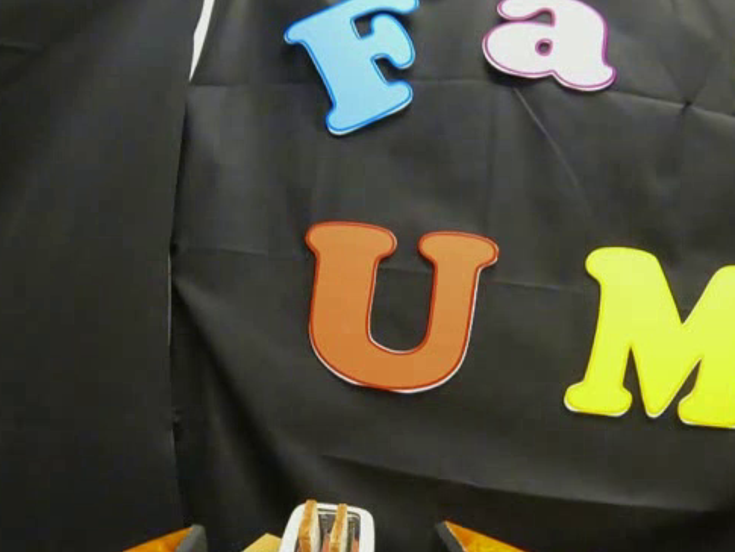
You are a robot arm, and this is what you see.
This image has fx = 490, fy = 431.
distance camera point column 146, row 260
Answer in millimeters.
799 mm
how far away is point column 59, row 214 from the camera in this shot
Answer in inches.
26.2 in
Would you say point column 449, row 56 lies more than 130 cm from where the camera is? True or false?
false
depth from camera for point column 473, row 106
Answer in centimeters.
74.4 cm
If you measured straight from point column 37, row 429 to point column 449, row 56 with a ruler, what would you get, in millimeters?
1003 mm
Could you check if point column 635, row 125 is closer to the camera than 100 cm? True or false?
true
